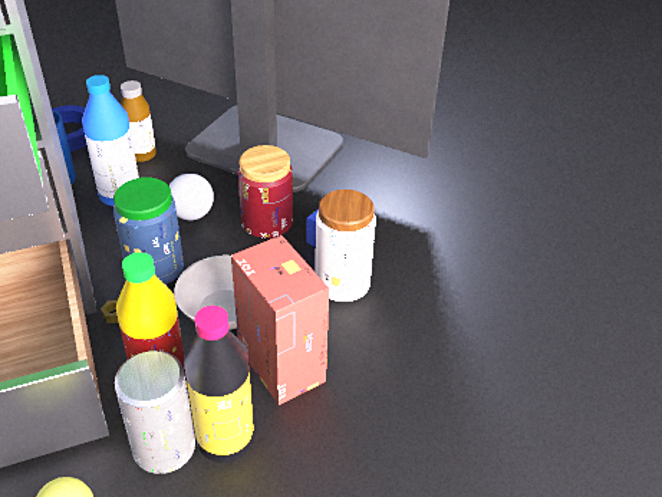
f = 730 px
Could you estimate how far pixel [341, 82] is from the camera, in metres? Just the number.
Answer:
1.017
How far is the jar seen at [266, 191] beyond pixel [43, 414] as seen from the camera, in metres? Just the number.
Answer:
0.247
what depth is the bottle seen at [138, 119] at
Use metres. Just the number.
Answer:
1.086
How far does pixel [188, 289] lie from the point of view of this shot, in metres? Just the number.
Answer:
0.907
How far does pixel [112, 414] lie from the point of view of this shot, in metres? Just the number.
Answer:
0.794
